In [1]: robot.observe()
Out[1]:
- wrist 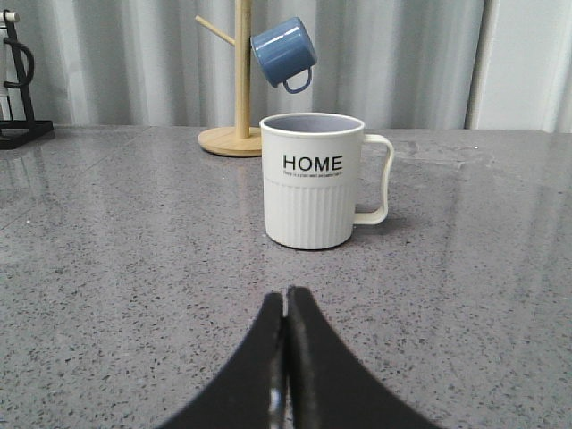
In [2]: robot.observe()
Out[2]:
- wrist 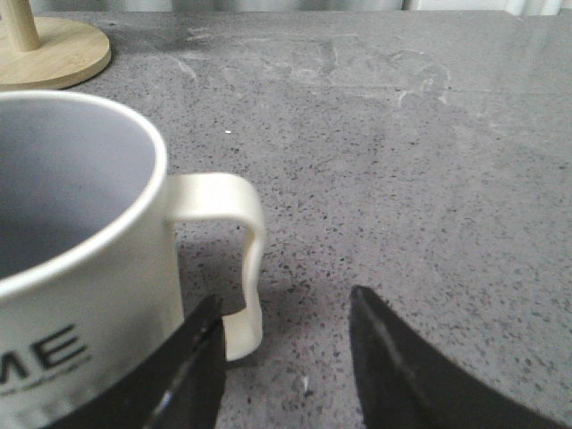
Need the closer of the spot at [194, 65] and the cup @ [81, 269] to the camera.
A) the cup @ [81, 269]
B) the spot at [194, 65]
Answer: A) the cup @ [81, 269]
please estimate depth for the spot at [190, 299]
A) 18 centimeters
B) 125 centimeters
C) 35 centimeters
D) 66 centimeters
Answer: A) 18 centimeters
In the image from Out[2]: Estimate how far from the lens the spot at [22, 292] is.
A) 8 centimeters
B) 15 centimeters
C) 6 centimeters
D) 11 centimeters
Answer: A) 8 centimeters
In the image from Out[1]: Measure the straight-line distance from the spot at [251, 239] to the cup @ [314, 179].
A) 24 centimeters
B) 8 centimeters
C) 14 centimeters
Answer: B) 8 centimeters
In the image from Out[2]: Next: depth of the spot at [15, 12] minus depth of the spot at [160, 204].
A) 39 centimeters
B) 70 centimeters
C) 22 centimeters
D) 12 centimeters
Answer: C) 22 centimeters
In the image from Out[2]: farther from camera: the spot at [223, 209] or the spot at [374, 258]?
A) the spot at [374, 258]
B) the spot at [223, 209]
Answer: A) the spot at [374, 258]
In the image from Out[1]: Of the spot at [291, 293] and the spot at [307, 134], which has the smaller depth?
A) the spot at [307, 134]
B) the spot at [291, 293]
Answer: B) the spot at [291, 293]
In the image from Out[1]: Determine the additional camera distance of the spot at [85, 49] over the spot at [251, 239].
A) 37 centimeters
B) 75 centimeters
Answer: A) 37 centimeters
